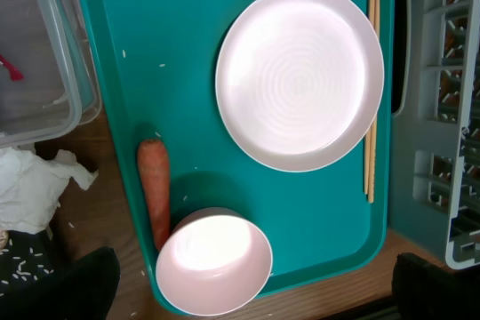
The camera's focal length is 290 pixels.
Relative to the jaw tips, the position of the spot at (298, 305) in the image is lower.
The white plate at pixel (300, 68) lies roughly 10 inches from the fingertips.
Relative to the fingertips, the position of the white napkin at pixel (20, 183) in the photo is higher.
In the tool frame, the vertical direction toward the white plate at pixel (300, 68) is up.
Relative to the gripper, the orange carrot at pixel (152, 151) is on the left.
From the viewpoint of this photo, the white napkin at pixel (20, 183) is 9 inches away.
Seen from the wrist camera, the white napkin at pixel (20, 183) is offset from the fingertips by 7 inches left.
